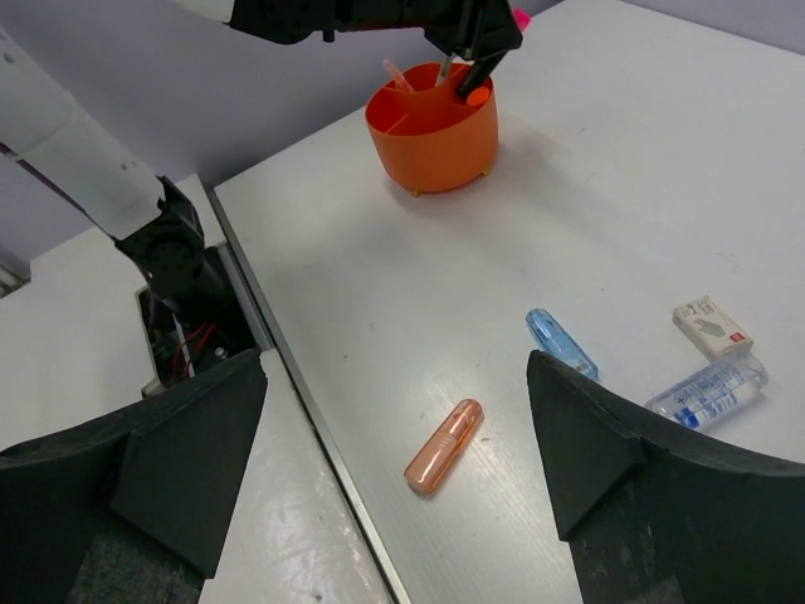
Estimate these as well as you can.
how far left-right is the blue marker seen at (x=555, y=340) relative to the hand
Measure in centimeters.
12.5 to the right
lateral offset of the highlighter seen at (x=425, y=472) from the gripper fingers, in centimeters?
1.5 to the right
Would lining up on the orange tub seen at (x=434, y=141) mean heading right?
Yes.
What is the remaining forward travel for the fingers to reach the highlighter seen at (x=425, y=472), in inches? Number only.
2.4
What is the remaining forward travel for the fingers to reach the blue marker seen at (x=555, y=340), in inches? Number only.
6.4
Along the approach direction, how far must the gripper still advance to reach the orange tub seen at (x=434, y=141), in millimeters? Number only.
377
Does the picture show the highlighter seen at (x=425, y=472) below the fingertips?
Yes.
